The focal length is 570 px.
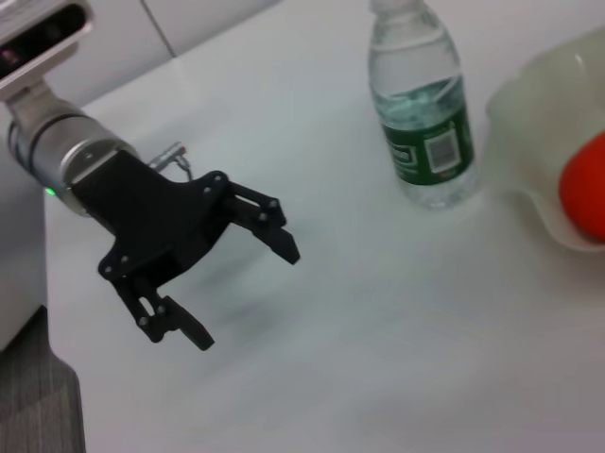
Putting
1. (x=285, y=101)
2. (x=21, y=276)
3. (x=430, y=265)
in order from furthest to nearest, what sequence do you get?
(x=21, y=276) > (x=285, y=101) > (x=430, y=265)

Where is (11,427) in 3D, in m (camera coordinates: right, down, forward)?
(-0.665, 0.447, 1.291)

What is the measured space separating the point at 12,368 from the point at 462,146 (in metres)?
1.357

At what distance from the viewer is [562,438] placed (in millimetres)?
304

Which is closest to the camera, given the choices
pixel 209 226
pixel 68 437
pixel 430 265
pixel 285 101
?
pixel 209 226

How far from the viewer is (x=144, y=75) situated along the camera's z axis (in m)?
0.783

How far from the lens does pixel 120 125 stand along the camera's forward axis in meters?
0.708

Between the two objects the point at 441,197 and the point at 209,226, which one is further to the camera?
the point at 441,197

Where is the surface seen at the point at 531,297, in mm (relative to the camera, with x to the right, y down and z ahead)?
(141, 44, 364)

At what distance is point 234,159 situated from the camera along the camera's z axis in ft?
1.895

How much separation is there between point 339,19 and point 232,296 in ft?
1.342

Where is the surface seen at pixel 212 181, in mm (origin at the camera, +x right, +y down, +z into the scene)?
(-59, -29, 352)

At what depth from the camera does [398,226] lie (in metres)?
0.441

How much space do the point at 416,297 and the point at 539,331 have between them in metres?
0.081

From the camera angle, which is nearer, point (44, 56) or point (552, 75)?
point (44, 56)

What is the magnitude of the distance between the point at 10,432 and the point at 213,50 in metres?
1.016

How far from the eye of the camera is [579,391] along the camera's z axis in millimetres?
317

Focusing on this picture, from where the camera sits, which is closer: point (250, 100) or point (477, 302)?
point (477, 302)

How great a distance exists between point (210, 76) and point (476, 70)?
1.094 ft

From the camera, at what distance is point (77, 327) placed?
1.609 feet

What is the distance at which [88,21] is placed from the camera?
14.41 inches

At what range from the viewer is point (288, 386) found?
1.249ft

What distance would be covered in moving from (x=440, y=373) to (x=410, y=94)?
175mm
